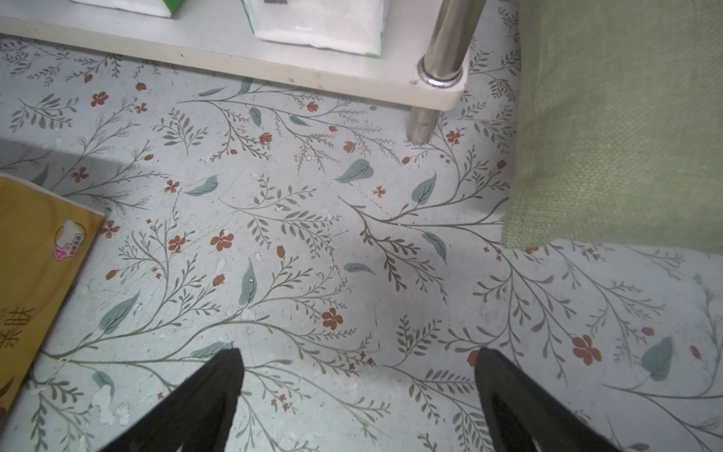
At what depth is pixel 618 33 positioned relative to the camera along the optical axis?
0.141m

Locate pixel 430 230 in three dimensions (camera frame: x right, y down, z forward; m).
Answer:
(0.060, 0.006, 0.208)

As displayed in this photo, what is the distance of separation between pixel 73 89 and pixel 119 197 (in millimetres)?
140

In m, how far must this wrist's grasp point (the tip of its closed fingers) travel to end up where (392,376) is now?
0.095

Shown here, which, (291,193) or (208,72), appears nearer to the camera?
(291,193)

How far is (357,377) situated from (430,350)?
0.178ft

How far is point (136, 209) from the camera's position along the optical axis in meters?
0.213

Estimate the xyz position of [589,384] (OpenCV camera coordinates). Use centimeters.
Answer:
(15.8, 10.3, 17.3)

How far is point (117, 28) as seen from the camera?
0.625 ft

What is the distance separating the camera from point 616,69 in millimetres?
135

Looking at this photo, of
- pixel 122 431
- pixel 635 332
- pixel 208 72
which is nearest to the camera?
pixel 122 431

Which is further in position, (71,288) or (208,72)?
(208,72)

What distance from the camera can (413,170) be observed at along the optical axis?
0.227m

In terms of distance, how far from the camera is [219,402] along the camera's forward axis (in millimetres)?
83

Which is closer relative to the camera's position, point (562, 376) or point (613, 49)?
point (613, 49)

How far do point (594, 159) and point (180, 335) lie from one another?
271mm

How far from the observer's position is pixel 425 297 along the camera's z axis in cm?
19.1

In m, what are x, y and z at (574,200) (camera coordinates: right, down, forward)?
(0.108, -0.010, 0.126)

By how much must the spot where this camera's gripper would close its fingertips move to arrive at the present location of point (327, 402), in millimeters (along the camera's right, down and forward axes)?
(-21, 62, 74)

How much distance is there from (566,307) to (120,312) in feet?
1.085

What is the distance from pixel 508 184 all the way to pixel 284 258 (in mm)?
200

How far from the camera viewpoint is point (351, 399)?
0.169 meters

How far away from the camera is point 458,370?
0.175 m

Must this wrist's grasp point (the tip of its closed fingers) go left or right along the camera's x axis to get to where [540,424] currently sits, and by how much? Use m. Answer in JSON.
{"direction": "right", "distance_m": 0.046}

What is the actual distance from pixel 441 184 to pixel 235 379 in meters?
0.195

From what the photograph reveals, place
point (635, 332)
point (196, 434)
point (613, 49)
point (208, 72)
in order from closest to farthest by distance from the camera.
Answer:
point (196, 434) < point (613, 49) < point (635, 332) < point (208, 72)

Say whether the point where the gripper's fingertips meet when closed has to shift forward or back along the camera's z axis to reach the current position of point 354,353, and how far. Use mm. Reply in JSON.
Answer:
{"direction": "forward", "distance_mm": 83}
